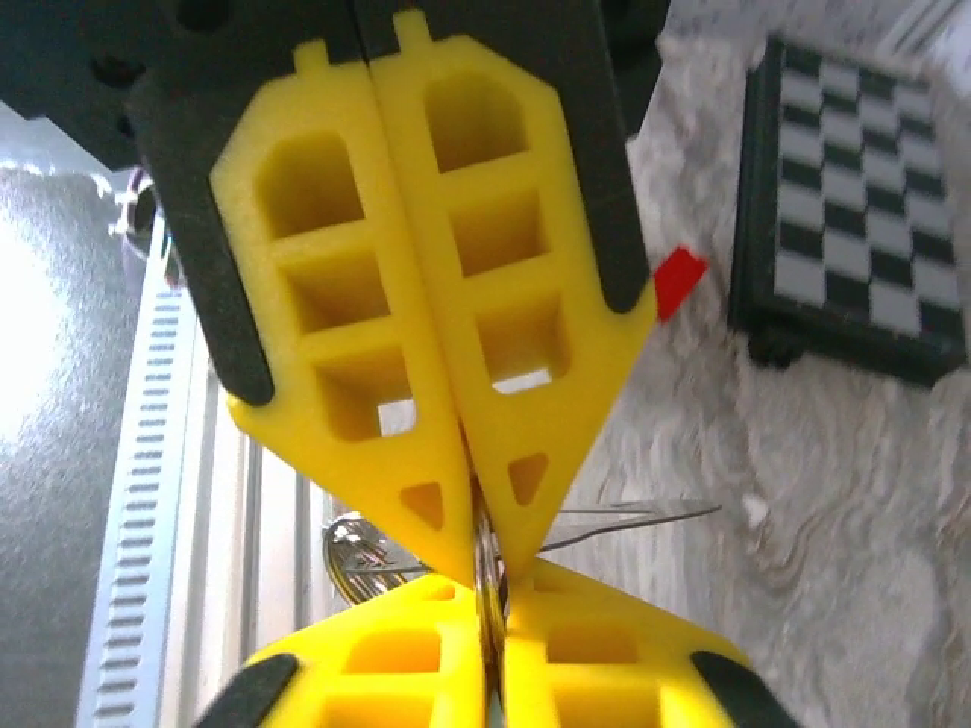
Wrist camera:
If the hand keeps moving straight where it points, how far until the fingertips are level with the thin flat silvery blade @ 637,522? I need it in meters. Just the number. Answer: 0.243
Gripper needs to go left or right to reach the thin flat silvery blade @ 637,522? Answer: right
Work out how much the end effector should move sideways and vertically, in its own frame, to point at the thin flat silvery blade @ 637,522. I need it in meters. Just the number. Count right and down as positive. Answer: (0.101, 0.192)
